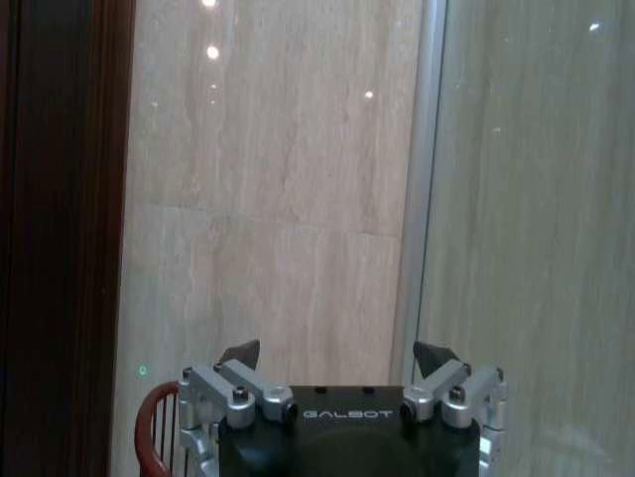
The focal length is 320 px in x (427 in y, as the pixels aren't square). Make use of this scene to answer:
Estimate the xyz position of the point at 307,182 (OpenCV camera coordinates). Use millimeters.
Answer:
(-25, -84, 587)

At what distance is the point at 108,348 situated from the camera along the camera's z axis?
0.483m

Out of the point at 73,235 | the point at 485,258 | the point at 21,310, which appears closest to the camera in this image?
the point at 73,235

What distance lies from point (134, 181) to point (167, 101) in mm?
107

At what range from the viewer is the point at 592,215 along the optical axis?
76.0 centimetres

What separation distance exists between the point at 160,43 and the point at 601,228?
0.992 metres

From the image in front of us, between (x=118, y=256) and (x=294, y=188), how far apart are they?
28.9 cm

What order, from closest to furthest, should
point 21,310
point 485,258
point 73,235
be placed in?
1. point 73,235
2. point 21,310
3. point 485,258

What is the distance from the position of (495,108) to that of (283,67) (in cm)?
47.5

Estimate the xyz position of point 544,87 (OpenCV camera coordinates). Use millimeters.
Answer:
(505, -265, 722)

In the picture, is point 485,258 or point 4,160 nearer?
point 4,160

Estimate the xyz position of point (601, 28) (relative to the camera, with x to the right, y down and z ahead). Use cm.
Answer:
(66.9, -38.6, 76.5)

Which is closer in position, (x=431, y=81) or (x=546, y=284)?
(x=431, y=81)

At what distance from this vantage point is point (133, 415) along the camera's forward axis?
518 mm

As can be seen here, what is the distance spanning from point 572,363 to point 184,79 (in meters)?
0.948

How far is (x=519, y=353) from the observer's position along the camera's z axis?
0.747m

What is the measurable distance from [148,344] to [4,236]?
28.5cm

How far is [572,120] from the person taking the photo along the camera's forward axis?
752 millimetres

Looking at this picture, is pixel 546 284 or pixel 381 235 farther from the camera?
pixel 546 284

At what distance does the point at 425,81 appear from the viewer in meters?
0.631

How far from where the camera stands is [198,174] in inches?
20.84

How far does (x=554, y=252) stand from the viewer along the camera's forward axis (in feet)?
2.435

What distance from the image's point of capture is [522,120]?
0.720 meters
